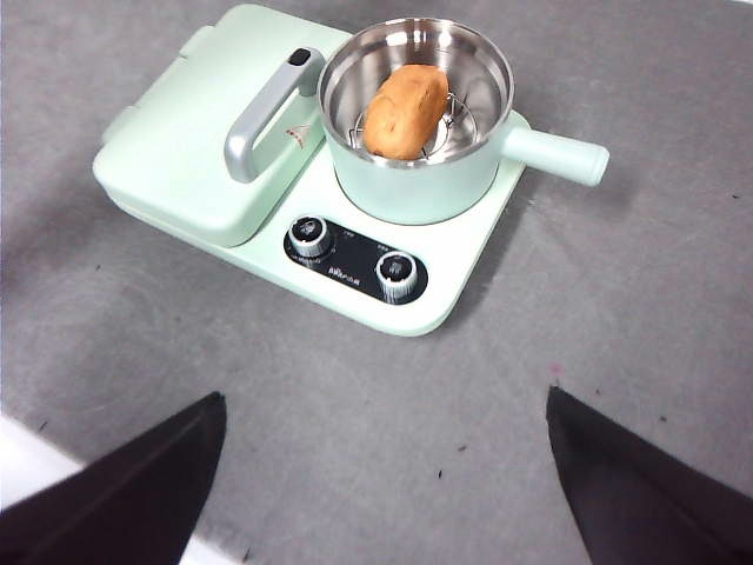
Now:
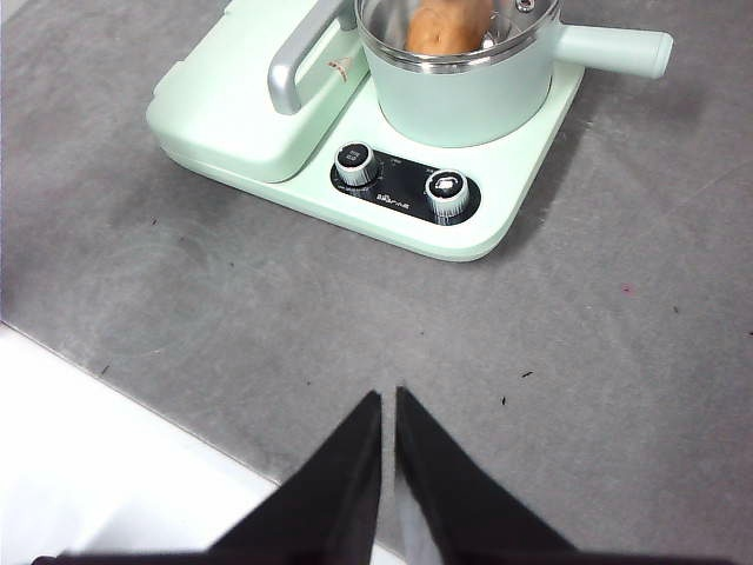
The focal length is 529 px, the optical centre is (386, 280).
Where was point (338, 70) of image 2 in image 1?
[295, 138]
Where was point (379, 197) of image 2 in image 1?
[331, 270]
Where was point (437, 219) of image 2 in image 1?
[386, 298]
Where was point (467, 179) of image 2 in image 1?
[416, 262]
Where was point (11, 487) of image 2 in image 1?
out of view
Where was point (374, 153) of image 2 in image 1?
[328, 226]
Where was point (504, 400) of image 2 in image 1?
[440, 474]
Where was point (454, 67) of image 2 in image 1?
[407, 165]
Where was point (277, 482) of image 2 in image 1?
[219, 551]
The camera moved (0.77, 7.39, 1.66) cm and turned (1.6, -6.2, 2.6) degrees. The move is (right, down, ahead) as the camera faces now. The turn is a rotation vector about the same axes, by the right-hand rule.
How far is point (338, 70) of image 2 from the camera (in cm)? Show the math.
Same point in image 1: (295, 138)
Lens distortion: small
With the camera's turn undone = (295, 138) rotated by (-1.6, 6.2, -2.6) degrees = (348, 158)
Disparity in y = 158 - 70 = 88 px
Pixels from centre = 158 - 280 = -122 px
Depth = (focal length · move down - pixels from centre · move ahead) / disparity = (529 · 7.39 - (-122) · 1.66) / 88 = (3909.31 - (-202.52)) / 88 = 4111.83 / 88 = 46.7 cm
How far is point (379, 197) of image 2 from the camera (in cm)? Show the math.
Same point in image 1: (331, 270)
Lens distortion: small
With the camera's turn undone = (331, 270) rotated by (-1.6, 6.2, -2.6) degrees = (388, 286)
Disparity in y = 286 - 197 = 89 px
Pixels from centre = 286 - 280 = 6 px
Depth = (focal length · move down - pixels from centre · move ahead) / disparity = (529 · 7.39 - 6 · 1.66) / 89 = (3909.31 - 9.96) / 89 = 3899.35 / 89 = 43.8 cm
